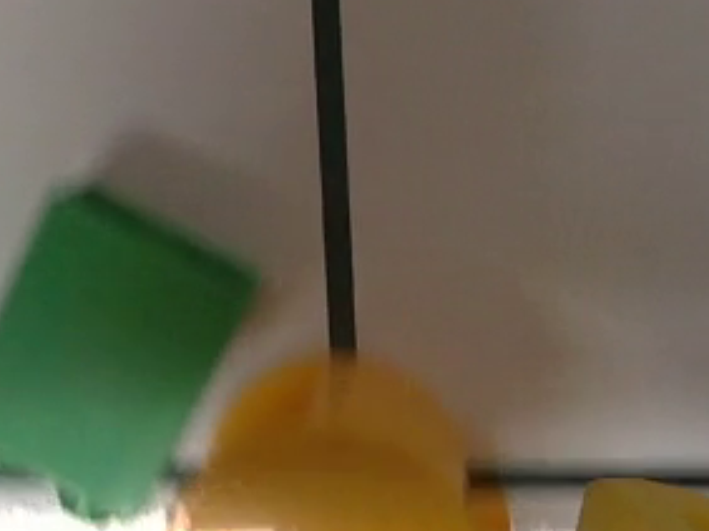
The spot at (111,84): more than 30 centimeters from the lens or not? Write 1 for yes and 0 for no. 0
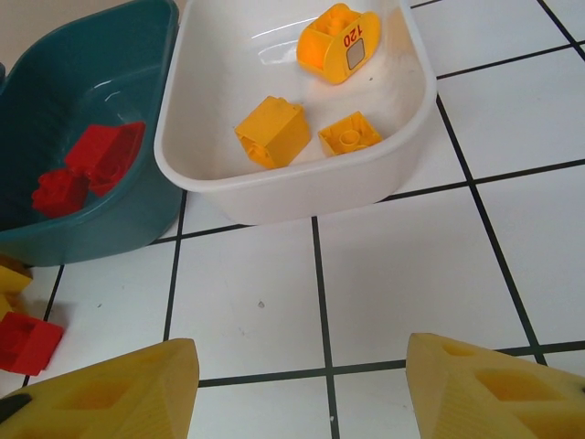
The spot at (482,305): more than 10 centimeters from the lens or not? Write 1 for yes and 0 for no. 1
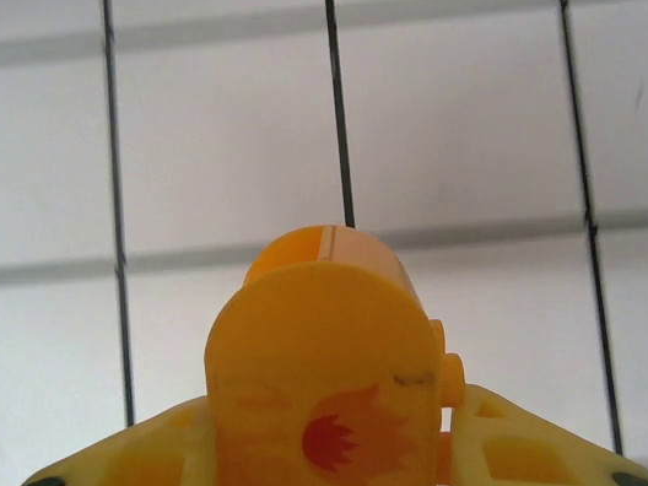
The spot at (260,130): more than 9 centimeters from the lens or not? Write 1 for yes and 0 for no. 1
